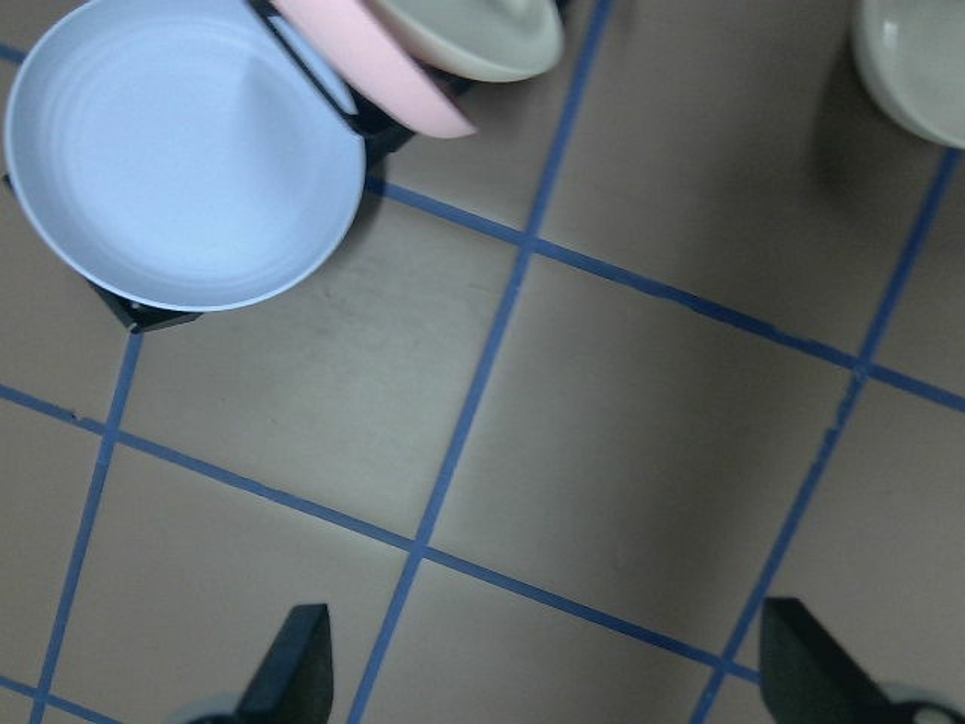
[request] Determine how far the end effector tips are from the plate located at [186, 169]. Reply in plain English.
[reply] Straight-line range from the fingertips to the plate located at [186, 169]: 16.5 inches.
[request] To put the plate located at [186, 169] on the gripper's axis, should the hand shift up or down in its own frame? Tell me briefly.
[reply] You'd move up.
